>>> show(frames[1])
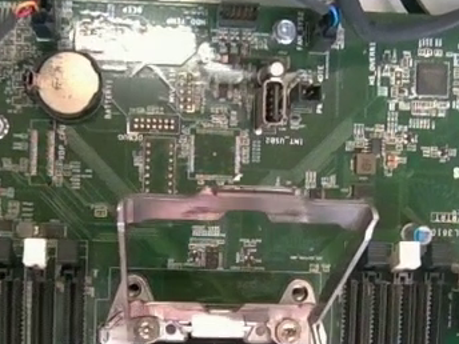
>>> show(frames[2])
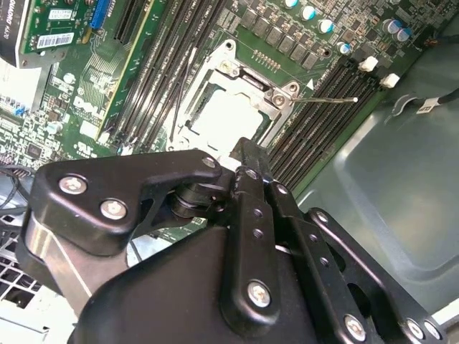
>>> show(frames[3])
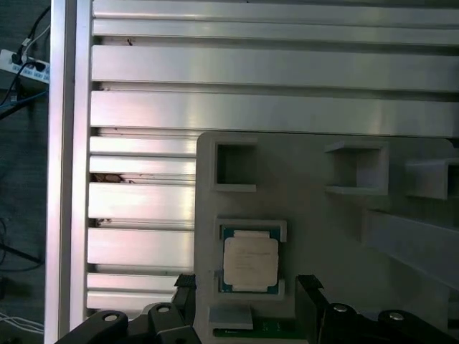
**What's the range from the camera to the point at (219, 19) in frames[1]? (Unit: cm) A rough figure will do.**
Around 18cm.

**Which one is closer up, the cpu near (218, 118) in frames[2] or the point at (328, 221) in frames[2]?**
The point at (328, 221) in frames[2] is nearer.

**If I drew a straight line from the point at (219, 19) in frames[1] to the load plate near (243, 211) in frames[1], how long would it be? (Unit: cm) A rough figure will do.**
My estimate is 6cm.

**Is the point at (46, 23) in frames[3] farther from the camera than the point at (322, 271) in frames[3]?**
Yes

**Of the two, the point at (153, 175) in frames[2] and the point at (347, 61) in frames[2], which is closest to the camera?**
The point at (153, 175) in frames[2] is closer to the camera.

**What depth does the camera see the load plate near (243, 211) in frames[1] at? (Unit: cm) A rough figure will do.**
18cm.

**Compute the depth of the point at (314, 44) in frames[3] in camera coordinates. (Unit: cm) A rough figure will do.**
Looks like 24cm.

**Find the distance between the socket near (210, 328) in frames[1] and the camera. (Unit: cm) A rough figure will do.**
It's roughly 17cm from the lens.

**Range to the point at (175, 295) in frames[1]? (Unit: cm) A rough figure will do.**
It's about 17cm away.

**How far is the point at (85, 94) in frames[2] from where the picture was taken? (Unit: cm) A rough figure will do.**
The depth is 22cm.

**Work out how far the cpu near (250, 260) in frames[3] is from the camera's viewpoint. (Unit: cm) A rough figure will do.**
The depth is 22cm.

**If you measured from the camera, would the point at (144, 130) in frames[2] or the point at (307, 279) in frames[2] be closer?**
The point at (307, 279) in frames[2] sits closer.

